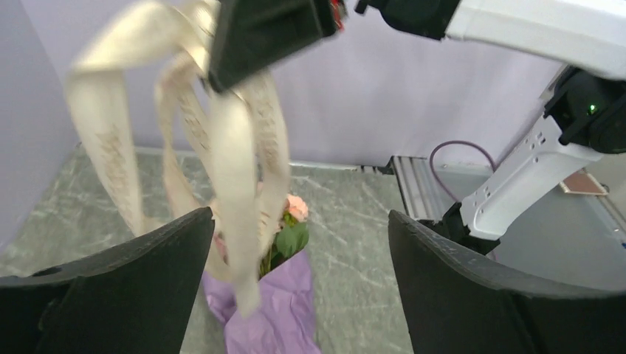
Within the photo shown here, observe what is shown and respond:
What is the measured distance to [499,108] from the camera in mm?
697

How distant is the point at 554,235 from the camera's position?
0.71 m

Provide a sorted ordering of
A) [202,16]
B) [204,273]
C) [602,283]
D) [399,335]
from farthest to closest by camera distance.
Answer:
[602,283], [399,335], [204,273], [202,16]

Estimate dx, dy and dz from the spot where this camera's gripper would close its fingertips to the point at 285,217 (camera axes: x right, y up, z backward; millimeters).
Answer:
(-44, -53, -443)

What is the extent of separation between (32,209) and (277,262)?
1.465ft

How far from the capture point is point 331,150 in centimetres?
77.0

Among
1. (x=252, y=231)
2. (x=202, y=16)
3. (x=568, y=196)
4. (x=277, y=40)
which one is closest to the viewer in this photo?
(x=202, y=16)

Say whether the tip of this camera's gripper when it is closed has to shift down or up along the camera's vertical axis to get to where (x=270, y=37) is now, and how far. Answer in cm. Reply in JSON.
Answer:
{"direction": "up", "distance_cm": 9.6}

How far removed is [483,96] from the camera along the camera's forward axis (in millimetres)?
670

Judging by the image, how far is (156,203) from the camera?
60.5 cm

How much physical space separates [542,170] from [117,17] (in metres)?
0.67

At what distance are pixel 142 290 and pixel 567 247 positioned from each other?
860 mm

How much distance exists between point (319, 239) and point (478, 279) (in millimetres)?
546

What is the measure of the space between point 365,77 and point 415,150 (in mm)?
256

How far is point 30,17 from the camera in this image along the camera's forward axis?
52.1cm

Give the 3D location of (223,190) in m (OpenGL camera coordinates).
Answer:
(-0.053, -0.007, -0.190)

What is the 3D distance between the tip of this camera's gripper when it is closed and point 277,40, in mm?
100

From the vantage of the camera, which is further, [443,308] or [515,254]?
[515,254]

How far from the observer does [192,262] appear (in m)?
0.12

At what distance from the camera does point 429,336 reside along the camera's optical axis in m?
0.10

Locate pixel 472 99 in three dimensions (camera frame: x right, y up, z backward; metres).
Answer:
(0.341, 0.169, -0.676)

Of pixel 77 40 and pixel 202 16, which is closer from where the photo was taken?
pixel 202 16

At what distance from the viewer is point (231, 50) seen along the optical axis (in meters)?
0.15

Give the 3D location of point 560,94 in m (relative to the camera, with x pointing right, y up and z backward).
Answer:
(0.273, 0.093, -0.346)

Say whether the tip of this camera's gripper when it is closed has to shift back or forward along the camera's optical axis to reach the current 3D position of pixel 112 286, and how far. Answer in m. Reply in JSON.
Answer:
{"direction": "back", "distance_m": 0.074}

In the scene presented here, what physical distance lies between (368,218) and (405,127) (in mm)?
230

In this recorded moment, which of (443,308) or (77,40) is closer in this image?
(443,308)
